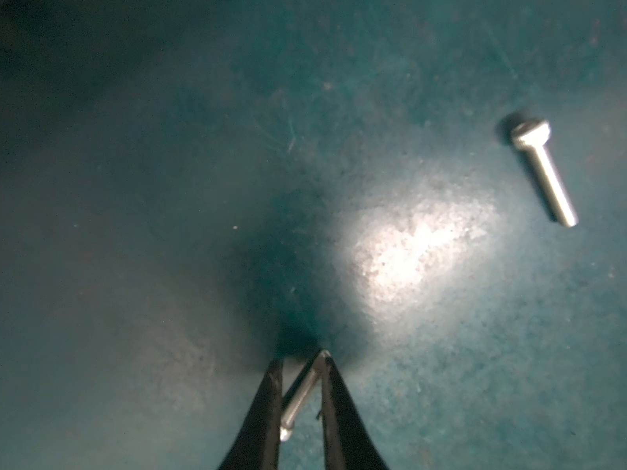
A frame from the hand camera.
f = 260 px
Which one is more distant from the lens: the point at (227, 415) or the point at (353, 36)?

the point at (227, 415)

Could you estimate how far the point at (331, 436) is from the camera in mm?

~81 mm

Give me the range from the camera to the point at (276, 420). (in mm)

~72 mm

Depth of the point at (164, 299) from the viewer in mm?

~91 mm

From the camera, how far is the point at (348, 99) in mm?

~77 mm

Based on this photo, what's the distance between the point at (227, 415) and the point at (348, 99) in mm?

~116 mm

Give me the range from the camera to the point at (80, 423). (in mm)

~103 mm

